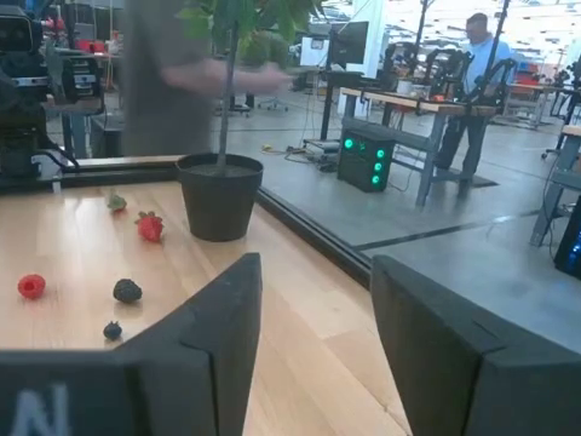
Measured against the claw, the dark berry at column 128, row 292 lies left.
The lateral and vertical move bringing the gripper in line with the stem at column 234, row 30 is 6.4 cm to the left and 10.0 cm up.
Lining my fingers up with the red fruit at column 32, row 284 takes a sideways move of 25.3 cm to the left.
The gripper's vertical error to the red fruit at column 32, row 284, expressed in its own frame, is 13.9 cm down.
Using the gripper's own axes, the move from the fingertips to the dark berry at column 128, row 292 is 15.9 cm to the left, 14.8 cm down and 23.9 cm forward.
